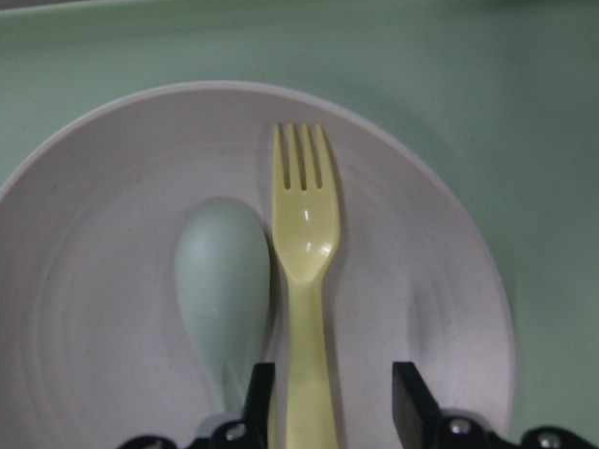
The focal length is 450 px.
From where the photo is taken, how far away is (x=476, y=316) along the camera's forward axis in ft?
0.534

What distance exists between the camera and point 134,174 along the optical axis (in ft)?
0.556

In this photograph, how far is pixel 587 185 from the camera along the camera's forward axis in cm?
17.0

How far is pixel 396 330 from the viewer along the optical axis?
17.5 cm

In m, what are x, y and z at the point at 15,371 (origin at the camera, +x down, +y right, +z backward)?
(0.058, -0.112, -0.176)

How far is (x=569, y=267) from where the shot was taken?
17.3cm

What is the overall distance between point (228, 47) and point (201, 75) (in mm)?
15

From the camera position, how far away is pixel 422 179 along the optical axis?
0.508 ft

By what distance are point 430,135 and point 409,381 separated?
0.296ft

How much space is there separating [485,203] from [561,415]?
0.300 ft

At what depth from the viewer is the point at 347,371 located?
0.584 ft

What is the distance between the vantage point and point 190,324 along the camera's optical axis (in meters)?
0.161

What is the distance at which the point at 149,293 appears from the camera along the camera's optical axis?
0.179 m

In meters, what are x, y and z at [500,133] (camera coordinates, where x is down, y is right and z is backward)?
(-0.035, 0.076, -0.170)

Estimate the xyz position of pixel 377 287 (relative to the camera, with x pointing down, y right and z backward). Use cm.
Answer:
(2.4, 3.0, -17.3)

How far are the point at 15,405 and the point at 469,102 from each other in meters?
0.212

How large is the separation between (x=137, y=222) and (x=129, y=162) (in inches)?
0.93

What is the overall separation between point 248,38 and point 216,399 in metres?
0.142

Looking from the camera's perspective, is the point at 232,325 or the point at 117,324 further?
the point at 117,324
